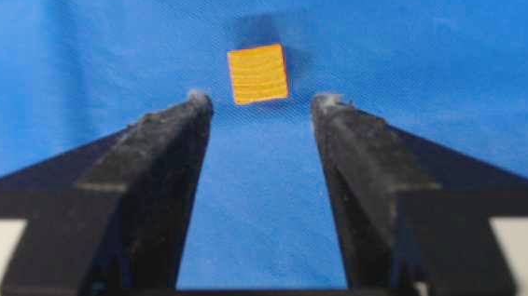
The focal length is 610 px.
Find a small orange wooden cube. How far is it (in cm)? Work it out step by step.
Position in the image: (257, 69)
Edges: (231, 78), (285, 70)
Apparent span = √((285 − 231)² + (78 − 70)²) = 55 px
True span ≈ 2.5 cm
Depth = focal length × true span / apparent span = 610 × 2.5 / 55 = 27.7 cm
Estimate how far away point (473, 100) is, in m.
0.30
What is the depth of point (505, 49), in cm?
29.8
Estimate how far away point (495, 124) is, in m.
0.30
